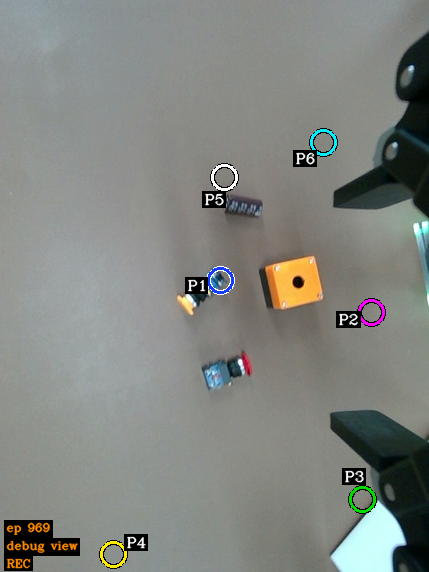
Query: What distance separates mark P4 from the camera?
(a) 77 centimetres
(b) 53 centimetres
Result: b
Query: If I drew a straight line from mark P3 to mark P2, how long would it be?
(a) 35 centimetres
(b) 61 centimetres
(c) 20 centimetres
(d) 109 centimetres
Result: a
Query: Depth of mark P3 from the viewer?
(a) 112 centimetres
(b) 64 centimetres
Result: b
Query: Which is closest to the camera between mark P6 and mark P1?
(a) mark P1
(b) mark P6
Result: a
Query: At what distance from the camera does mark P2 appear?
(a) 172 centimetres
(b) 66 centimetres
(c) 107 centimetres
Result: b
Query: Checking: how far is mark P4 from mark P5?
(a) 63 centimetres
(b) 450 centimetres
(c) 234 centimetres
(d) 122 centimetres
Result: a
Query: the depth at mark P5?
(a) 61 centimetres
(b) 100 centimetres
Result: a
